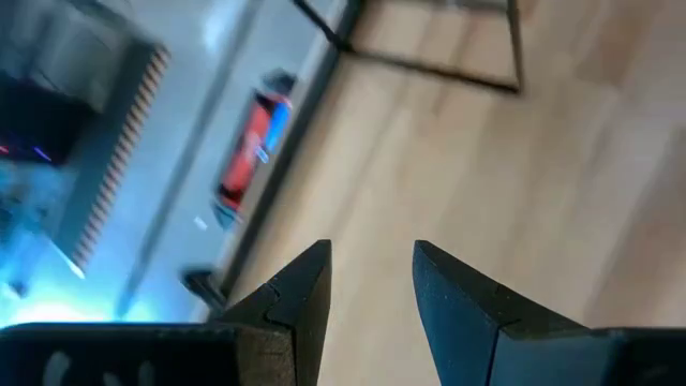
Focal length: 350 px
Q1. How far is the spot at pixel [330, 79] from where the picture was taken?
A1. 422 mm.

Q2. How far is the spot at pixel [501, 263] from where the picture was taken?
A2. 305 mm.

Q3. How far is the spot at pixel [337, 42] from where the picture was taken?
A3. 399 mm.

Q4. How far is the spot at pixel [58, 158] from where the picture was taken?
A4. 2298 mm.

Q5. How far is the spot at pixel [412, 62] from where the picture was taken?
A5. 378 mm.

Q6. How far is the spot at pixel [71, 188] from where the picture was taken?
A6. 2356 mm.

